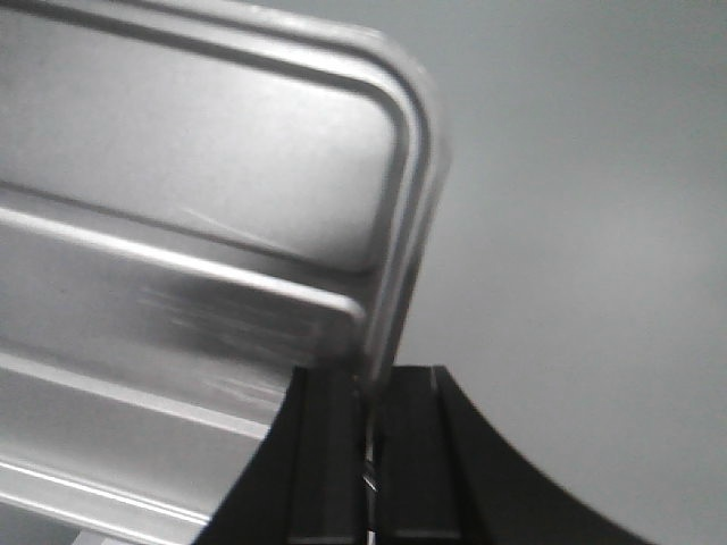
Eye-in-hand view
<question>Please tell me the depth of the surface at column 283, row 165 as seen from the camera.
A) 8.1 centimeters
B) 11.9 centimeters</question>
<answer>B) 11.9 centimeters</answer>
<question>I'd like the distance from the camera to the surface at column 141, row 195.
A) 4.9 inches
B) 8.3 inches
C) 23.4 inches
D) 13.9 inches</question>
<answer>A) 4.9 inches</answer>
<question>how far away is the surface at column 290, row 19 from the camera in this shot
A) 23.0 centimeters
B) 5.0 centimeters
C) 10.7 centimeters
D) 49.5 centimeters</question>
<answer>C) 10.7 centimeters</answer>
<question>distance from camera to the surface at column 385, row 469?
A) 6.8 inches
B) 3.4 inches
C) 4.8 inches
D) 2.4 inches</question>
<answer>B) 3.4 inches</answer>
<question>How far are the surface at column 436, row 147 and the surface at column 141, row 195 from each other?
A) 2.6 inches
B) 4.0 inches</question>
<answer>A) 2.6 inches</answer>
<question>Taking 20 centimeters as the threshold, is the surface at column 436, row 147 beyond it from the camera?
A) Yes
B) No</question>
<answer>B) No</answer>
